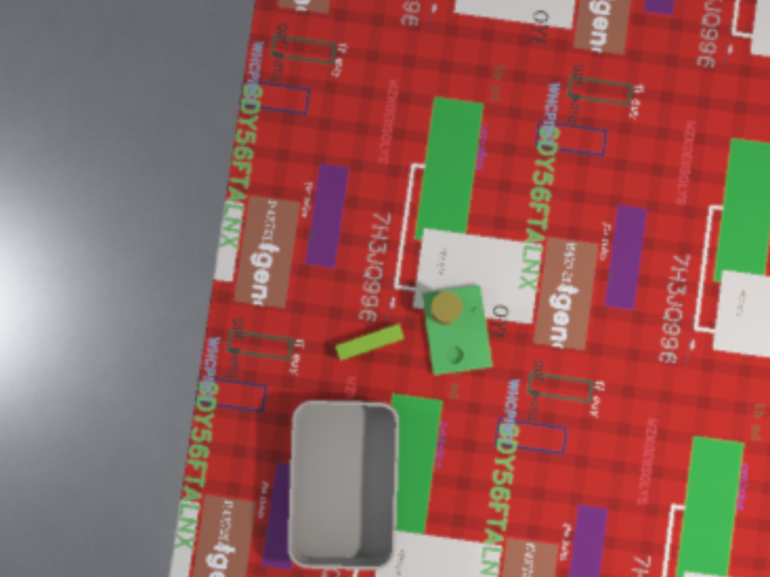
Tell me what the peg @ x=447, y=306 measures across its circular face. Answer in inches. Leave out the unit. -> 1.1
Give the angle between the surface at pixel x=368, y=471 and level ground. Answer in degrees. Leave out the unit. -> 0
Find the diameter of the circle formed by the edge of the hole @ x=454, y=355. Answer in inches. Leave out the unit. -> 0.7
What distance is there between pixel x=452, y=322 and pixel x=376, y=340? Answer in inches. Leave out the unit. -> 2.9
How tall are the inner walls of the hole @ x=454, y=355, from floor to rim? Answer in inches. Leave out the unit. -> 0.3
